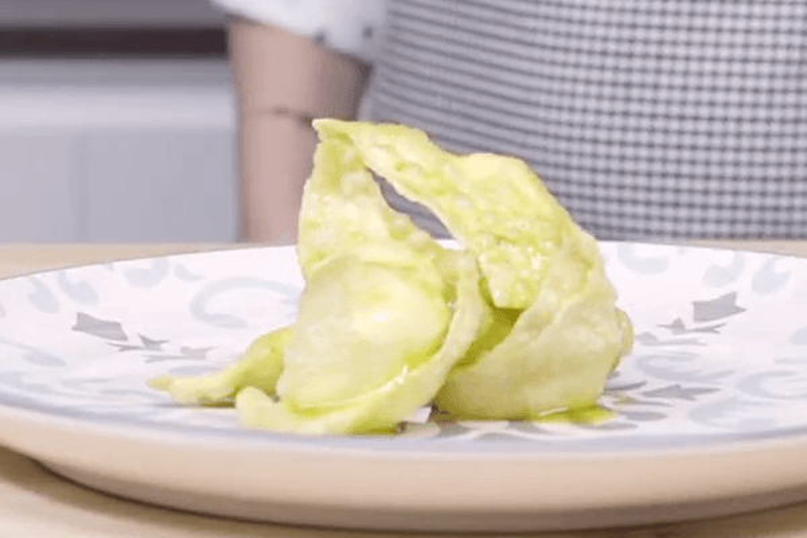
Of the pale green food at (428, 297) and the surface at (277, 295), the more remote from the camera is the surface at (277, 295).
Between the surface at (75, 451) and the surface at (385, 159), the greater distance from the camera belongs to the surface at (385, 159).
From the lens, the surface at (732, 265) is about 84.9 cm away.
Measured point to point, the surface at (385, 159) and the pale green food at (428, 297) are 4.6 cm apart.
